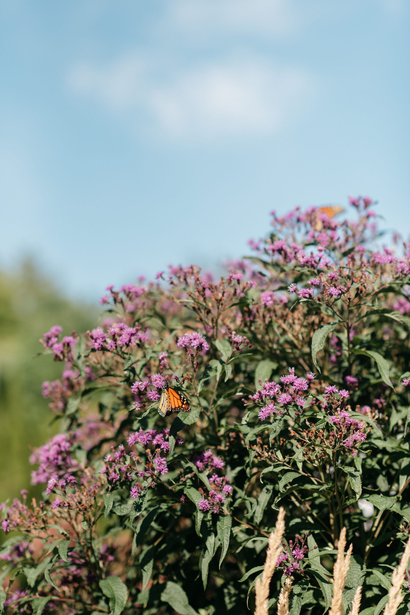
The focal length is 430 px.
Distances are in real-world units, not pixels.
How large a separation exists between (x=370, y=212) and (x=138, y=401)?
9.71ft

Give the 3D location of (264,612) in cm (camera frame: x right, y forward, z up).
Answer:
(29, 207, -148)

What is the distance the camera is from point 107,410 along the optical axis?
4.20 m

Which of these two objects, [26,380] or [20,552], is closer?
[20,552]

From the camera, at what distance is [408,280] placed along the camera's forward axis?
317 cm

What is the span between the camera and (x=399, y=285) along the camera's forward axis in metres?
3.30

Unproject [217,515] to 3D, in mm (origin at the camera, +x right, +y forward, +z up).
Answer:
(85, 2896, -1406)

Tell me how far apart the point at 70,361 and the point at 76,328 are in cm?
3265

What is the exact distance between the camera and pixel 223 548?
259cm

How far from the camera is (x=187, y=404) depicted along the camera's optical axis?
2.84 metres

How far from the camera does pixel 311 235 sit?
4.02 meters

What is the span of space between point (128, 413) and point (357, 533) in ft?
6.45

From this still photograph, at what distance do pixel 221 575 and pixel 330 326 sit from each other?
2.24 m

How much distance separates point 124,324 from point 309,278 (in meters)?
1.63

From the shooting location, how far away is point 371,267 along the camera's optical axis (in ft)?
11.8

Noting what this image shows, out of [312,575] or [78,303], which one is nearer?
[312,575]

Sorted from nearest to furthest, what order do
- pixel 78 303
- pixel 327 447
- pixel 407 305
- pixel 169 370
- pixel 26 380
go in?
pixel 327 447, pixel 169 370, pixel 407 305, pixel 26 380, pixel 78 303

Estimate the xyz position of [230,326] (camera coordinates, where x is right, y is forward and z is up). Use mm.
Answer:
(212, 3561, -156)

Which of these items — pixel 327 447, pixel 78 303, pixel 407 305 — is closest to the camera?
pixel 327 447

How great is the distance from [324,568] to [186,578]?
1.48 metres

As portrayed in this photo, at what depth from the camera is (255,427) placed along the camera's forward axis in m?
3.14

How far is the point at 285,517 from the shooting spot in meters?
3.20

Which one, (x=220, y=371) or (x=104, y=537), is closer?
(x=220, y=371)
